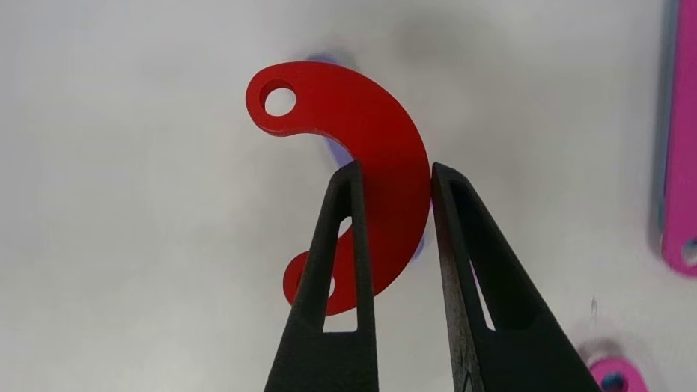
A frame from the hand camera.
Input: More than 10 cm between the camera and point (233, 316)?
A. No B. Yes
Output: B.
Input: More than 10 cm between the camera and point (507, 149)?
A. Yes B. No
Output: A.
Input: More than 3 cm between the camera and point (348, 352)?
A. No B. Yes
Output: B.
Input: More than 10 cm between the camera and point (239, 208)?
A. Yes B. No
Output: A.
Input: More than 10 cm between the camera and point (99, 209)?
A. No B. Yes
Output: B.
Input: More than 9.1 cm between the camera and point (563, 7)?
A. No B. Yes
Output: B.
